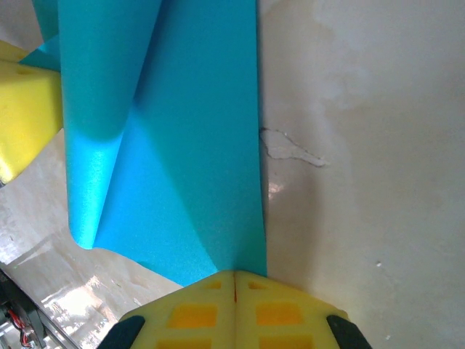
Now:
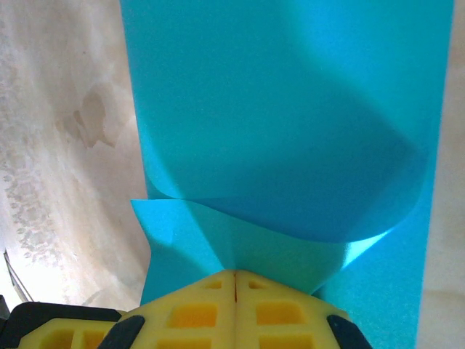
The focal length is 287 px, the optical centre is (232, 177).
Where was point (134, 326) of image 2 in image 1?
on the gripper
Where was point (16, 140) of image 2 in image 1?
out of view
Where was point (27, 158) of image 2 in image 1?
out of view
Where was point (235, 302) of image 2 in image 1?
on the gripper
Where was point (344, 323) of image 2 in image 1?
on the gripper
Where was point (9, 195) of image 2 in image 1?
out of view
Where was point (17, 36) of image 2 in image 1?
out of view
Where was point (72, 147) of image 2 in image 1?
out of view
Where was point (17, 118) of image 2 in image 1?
out of view
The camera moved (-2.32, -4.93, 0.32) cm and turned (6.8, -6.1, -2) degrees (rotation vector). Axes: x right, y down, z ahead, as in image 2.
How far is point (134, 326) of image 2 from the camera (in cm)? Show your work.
Same point in image 1: it moves with the camera, so can't triangulate
Depth by eye ≈ 6.0 cm
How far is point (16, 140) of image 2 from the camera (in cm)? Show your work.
Same point in image 1: out of view, so can't triangulate
Depth by eye ≈ 27.2 cm
